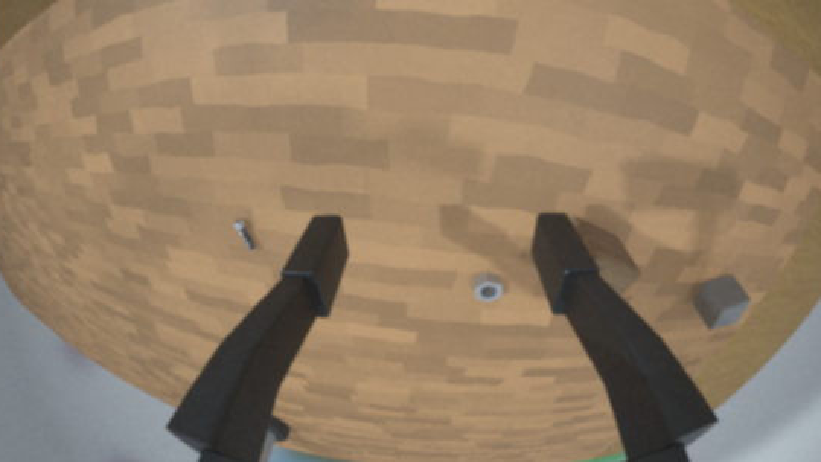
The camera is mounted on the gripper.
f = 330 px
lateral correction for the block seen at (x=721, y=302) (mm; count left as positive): -218
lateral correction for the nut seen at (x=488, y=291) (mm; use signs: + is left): -30
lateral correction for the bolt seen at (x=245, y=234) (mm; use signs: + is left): +120
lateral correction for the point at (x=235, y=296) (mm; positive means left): +162
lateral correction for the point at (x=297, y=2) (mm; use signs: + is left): +63
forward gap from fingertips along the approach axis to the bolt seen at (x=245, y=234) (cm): 6
